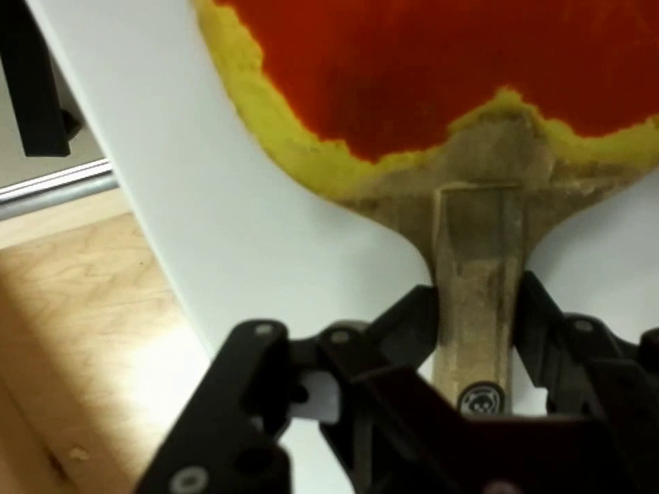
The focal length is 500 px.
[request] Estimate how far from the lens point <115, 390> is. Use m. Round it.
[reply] I'd estimate 0.38 m.
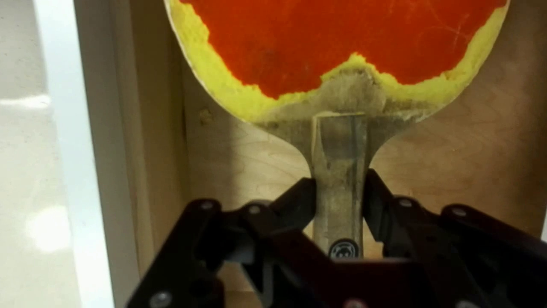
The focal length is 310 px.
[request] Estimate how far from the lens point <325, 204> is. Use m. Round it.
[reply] I'd estimate 0.15 m.
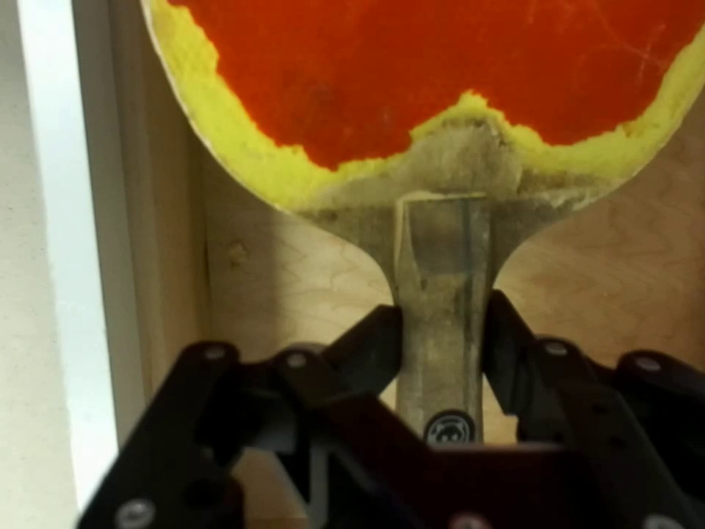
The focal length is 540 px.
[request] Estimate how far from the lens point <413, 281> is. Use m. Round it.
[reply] I'd estimate 0.15 m.
